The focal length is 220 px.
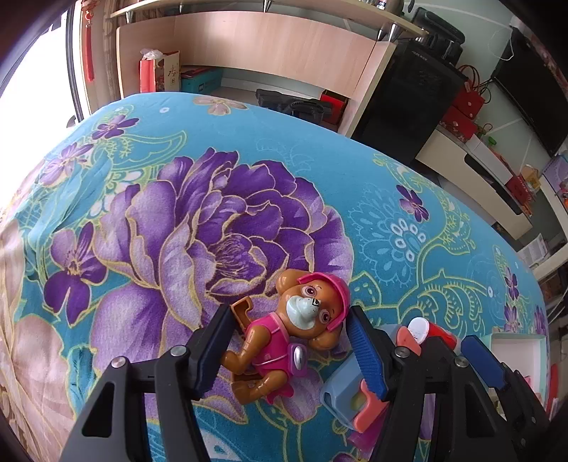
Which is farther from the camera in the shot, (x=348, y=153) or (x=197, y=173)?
(x=348, y=153)

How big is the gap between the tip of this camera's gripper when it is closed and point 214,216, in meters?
0.08

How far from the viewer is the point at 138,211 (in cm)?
13.2

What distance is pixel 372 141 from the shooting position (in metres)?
0.99

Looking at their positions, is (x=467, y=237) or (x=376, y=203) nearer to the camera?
(x=376, y=203)

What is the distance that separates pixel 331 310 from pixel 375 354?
0.04m

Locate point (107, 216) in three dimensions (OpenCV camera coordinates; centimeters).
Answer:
(-13.7, -2.6, 12.1)

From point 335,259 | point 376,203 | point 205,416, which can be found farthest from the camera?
point 376,203

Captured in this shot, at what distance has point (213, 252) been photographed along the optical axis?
0.14 metres

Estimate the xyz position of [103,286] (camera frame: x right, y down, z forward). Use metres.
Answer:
(-0.118, 0.023, 0.101)

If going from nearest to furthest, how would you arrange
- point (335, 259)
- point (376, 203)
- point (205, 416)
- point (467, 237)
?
1. point (205, 416)
2. point (335, 259)
3. point (376, 203)
4. point (467, 237)

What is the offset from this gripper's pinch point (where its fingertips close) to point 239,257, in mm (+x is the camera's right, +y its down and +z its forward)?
(-31, -30, 7)

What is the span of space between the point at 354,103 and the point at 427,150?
1.682 ft

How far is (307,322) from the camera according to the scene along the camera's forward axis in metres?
0.10

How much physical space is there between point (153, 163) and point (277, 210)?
12.3cm

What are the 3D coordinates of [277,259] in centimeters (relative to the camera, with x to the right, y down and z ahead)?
(-0.7, 0.6, 14.3)

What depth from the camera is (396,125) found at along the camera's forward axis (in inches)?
34.20

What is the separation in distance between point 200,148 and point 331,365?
207 millimetres

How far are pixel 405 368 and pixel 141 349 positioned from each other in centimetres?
13.0

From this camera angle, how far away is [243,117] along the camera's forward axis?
0.22 metres

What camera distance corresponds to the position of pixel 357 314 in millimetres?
103

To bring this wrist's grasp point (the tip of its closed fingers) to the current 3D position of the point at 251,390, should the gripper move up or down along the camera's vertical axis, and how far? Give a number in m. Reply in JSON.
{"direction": "down", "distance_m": 0.034}

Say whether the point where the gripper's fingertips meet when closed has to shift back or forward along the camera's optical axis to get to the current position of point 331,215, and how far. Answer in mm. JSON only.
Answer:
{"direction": "forward", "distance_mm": 40}

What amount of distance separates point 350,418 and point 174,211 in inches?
6.80

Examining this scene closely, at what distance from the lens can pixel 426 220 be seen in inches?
7.79

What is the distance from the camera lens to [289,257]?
14.6 cm

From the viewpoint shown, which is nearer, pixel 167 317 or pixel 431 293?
pixel 167 317
